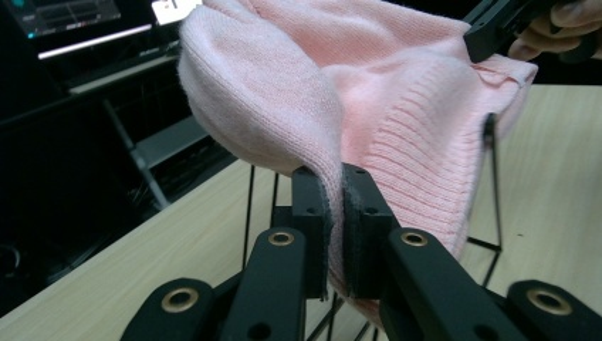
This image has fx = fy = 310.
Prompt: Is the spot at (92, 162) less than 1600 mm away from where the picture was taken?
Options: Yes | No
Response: Yes

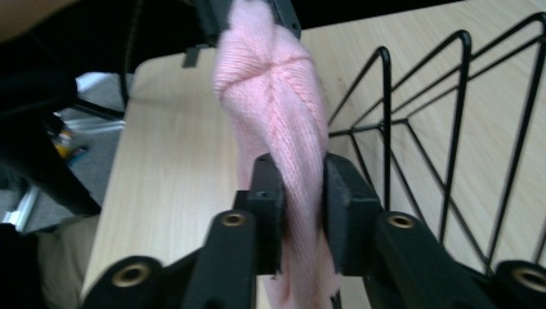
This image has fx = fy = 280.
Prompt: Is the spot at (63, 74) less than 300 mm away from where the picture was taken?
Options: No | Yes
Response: No

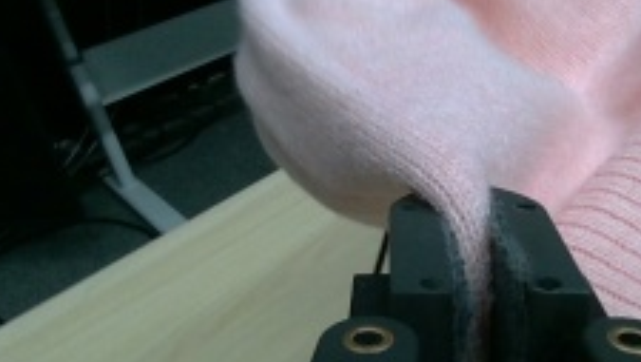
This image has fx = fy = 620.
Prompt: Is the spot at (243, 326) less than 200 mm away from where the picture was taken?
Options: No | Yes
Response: No

